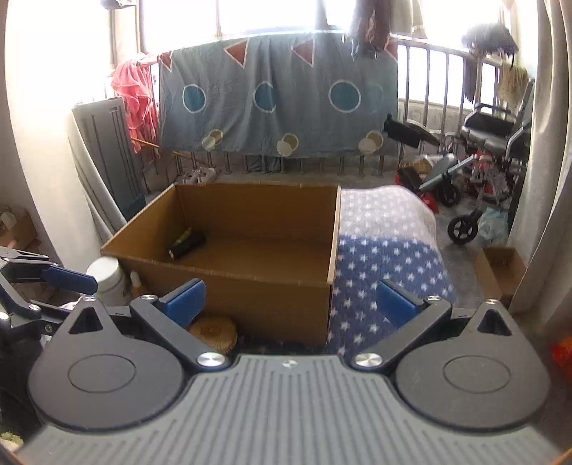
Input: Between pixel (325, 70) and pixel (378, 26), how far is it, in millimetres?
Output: 654 mm
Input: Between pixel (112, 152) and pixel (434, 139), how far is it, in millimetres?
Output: 1880 mm
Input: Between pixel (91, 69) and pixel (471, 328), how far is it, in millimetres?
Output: 2659 mm
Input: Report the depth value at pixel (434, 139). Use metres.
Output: 1.292 m
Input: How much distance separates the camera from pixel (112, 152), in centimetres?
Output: 133.6 cm
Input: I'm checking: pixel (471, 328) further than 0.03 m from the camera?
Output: yes
